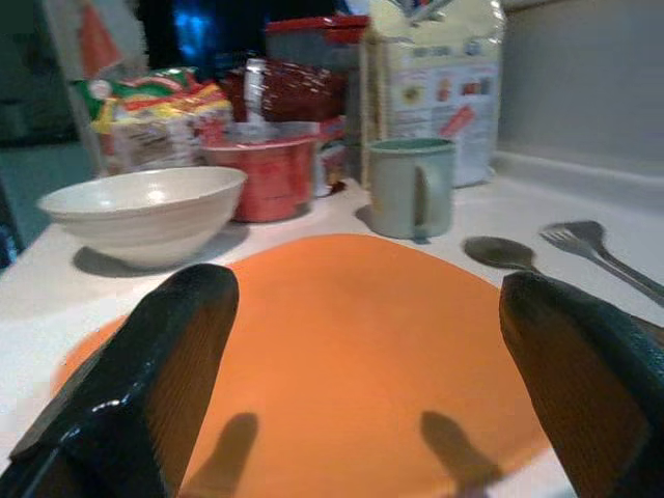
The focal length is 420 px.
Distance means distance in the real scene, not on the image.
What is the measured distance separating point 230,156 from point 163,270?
0.466 feet

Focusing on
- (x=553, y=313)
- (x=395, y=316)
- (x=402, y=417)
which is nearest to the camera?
(x=553, y=313)

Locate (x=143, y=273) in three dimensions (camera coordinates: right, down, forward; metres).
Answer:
(-0.165, 0.021, 0.357)

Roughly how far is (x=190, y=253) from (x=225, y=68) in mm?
360

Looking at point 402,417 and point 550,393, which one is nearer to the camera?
point 550,393

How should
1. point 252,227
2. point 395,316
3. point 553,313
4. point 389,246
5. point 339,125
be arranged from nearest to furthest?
point 553,313 → point 395,316 → point 389,246 → point 252,227 → point 339,125

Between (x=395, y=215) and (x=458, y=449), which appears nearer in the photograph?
(x=458, y=449)

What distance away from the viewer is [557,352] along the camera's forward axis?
7.7 centimetres

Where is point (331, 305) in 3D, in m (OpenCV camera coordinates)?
(-0.003, 0.037, 0.274)

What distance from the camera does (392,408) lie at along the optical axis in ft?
0.60

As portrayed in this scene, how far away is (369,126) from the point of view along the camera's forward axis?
532 mm

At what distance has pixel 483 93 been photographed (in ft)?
1.64

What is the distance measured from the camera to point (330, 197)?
21.95 inches

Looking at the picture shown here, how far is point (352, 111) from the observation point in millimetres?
591

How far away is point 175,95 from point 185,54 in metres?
0.14

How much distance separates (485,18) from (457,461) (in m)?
0.49

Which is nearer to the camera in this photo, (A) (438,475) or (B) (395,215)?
(A) (438,475)

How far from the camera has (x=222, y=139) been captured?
0.52m

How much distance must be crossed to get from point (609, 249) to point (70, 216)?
0.42 meters

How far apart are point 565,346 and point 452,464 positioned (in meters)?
0.10

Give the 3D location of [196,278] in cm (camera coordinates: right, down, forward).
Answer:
(-2.9, 0.6, 8.8)

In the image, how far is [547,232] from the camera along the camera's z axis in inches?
14.58

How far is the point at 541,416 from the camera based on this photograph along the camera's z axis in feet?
0.28
